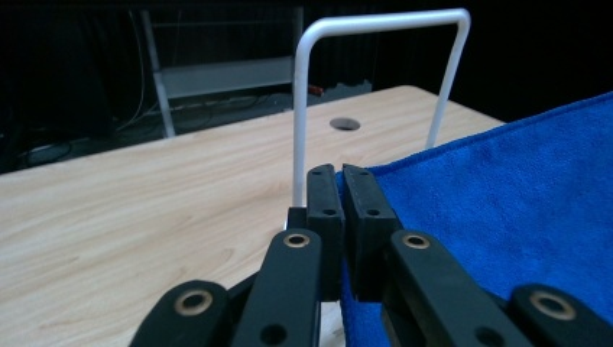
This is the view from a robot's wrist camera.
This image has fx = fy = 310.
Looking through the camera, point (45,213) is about 1.0 feet away.
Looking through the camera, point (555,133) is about 0.6 feet away.
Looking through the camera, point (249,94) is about 7.1 feet away.
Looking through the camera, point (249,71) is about 5.6 feet away.
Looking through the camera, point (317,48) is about 7.4 feet away.
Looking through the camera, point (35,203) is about 1.1 feet away.
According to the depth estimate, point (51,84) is 4.4 feet from the camera.
